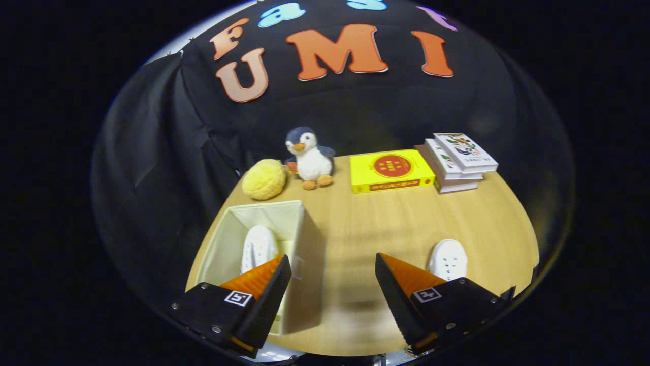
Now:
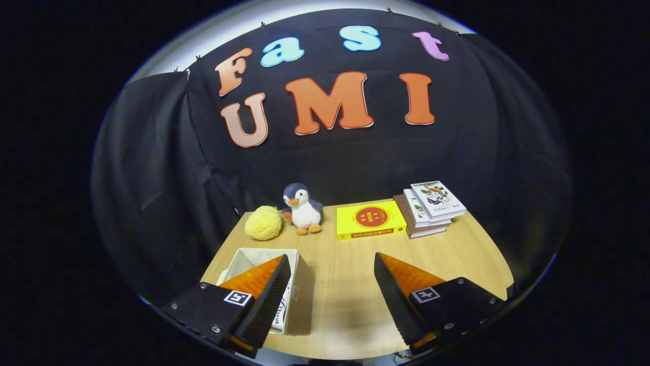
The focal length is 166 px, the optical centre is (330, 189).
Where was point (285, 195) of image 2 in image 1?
[288, 140]
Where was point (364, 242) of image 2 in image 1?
[386, 195]
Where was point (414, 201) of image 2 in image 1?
[440, 151]
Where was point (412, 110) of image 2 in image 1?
[428, 61]
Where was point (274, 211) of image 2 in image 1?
[277, 163]
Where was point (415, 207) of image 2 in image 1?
[442, 156]
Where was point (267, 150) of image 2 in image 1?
[267, 101]
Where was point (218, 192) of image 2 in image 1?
[217, 155]
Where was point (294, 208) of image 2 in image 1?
[300, 156]
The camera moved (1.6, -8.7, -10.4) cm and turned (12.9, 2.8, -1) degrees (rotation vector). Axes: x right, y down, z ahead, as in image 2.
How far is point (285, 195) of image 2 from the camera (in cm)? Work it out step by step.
Match in image 1: (288, 140)
Lens distortion: too large to triangulate
Depth by eye ≈ 62.1 cm
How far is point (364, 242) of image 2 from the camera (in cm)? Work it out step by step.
Match in image 1: (386, 195)
Lens distortion: too large to triangulate
Depth by eye ≈ 57.0 cm
